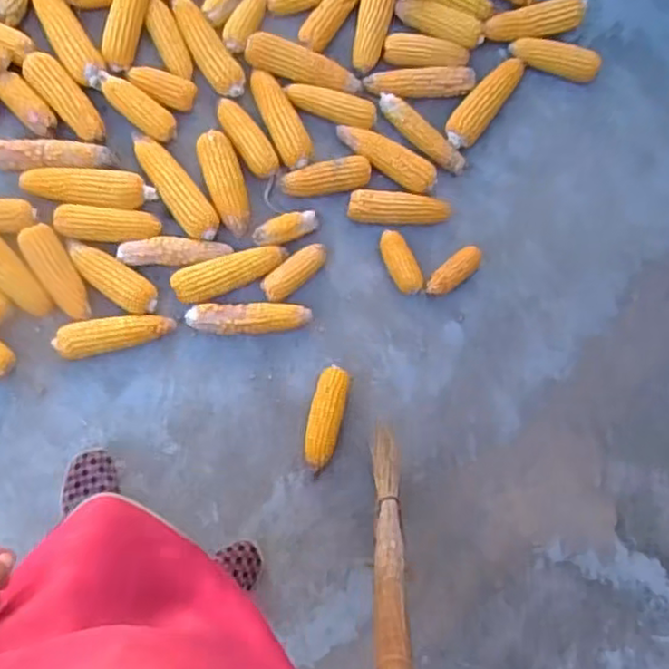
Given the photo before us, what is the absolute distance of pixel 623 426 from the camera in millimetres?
1248

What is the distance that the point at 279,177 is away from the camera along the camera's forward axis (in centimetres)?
122.5

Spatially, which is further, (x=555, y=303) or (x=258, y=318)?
(x=555, y=303)

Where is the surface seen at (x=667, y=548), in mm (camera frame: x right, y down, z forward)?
(615, 396, 1223)

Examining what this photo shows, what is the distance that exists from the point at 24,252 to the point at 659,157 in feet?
4.08

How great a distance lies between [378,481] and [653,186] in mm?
864

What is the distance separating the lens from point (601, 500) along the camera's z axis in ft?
4.04

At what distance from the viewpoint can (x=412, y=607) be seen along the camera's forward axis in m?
1.15

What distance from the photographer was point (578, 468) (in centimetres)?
123.6

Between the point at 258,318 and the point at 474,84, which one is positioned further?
the point at 474,84

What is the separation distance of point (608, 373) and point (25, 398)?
1.06 meters

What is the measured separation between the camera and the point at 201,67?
1.22 m

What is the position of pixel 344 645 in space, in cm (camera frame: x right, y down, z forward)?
(1.8, 53.1, 112.9)

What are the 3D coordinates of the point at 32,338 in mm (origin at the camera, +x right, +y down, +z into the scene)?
(-520, 7, 1139)

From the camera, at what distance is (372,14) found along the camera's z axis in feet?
4.19

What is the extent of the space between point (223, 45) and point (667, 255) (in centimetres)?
95.2

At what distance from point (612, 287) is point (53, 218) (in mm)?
1043

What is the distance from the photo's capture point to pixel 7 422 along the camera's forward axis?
3.665 ft

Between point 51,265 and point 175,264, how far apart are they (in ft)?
0.67

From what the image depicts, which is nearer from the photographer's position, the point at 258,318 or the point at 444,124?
the point at 258,318

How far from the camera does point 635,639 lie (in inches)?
46.73
